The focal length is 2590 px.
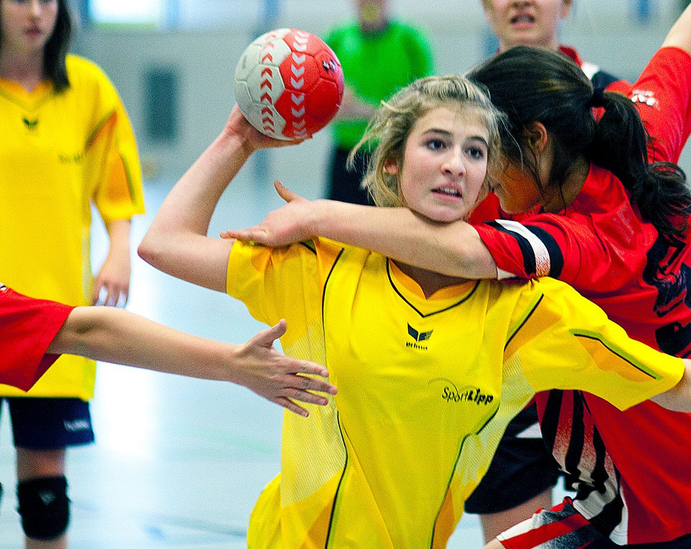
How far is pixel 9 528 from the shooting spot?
8.59m

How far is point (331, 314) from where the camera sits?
13.8 feet

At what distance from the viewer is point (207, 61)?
121ft

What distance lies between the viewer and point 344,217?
4208 mm

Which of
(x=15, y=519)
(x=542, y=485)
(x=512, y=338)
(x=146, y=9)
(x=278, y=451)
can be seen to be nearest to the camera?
(x=512, y=338)

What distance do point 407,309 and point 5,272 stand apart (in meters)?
2.39

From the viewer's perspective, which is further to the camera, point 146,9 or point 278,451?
point 146,9

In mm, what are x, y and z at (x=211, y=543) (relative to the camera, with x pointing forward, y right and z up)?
(8146, -421, -847)

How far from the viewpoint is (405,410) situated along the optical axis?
419 centimetres

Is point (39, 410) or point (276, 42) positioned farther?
point (39, 410)

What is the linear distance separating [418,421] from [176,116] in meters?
33.8

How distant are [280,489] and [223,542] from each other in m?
3.88

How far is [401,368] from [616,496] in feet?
2.46

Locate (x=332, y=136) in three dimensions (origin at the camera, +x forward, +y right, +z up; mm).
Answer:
(13100, -64, 700)

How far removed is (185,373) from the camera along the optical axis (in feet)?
14.0

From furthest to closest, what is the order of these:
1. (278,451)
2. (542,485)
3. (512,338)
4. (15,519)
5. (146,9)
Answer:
(146,9) → (278,451) → (15,519) → (542,485) → (512,338)

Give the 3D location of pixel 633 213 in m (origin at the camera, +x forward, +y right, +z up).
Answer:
(4.56, 0.51, 0.11)

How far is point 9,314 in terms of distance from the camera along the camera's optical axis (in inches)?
171

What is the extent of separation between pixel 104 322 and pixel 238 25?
1360 inches

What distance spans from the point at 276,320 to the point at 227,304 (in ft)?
41.6

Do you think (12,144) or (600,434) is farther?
(12,144)

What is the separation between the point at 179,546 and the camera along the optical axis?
8.07m

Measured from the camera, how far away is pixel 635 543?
468cm
